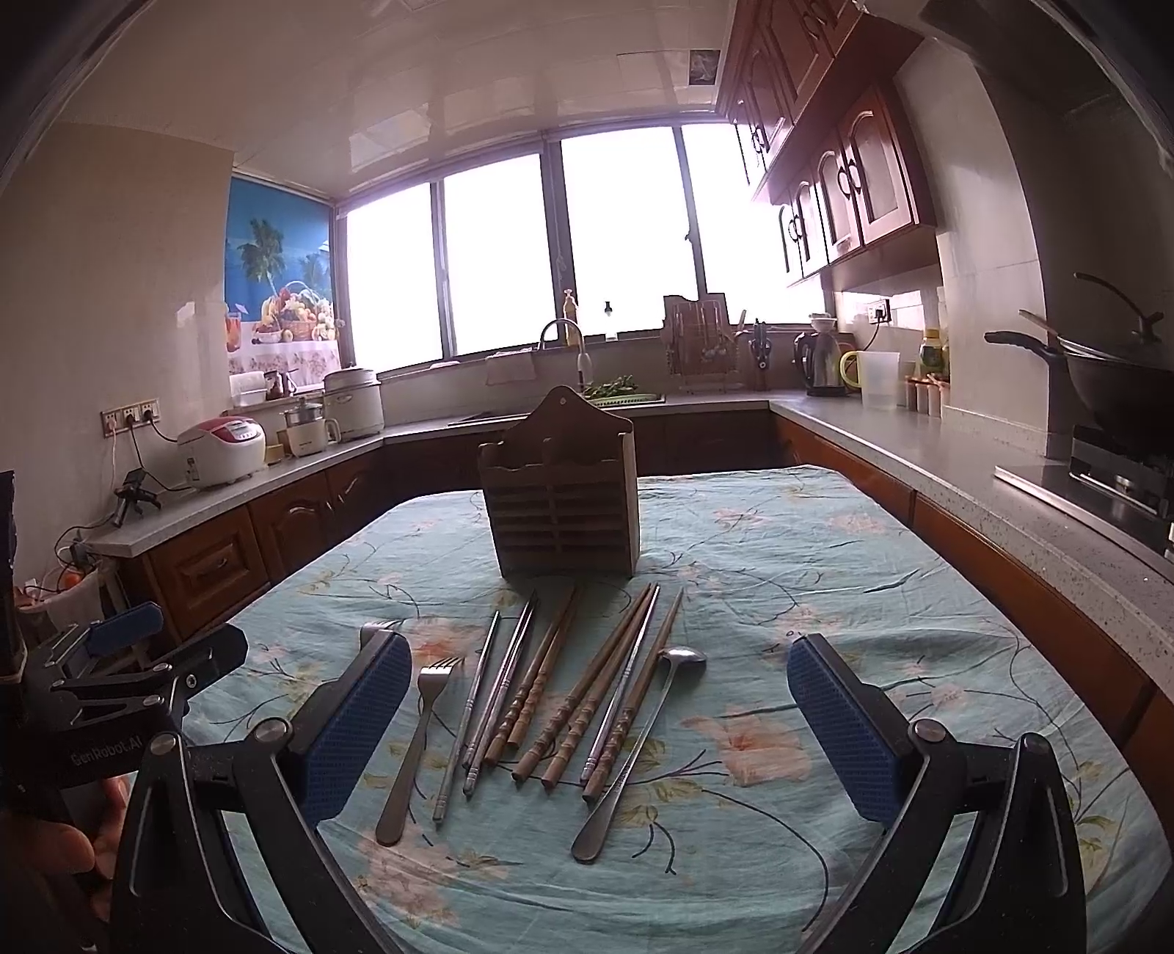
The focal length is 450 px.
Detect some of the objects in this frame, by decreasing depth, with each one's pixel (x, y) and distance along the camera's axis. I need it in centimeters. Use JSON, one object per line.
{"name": "white rice cooker", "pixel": [353, 398], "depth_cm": 165.5}
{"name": "electric kettle", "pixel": [817, 352], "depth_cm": 138.0}
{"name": "clear plastic pitcher", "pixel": [878, 381], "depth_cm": 104.5}
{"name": "white rice cooker", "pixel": [222, 450], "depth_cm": 102.8}
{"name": "wooden utensil holder", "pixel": [559, 486], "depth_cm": 42.7}
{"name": "metal fork", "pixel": [433, 679], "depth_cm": 28.5}
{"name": "metal chopstick", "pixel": [496, 702], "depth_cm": 27.4}
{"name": "wooden chopstick", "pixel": [635, 698], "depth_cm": 26.6}
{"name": "wooden chopstick", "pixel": [577, 727], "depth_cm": 24.5}
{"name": "wooden chopstick", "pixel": [516, 737], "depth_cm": 24.0}
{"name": "wooden chopstick", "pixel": [494, 753], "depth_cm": 22.6}
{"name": "wooden chopstick", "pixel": [525, 767], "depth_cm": 21.7}
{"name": "metal spoon", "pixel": [588, 845], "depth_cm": 16.7}

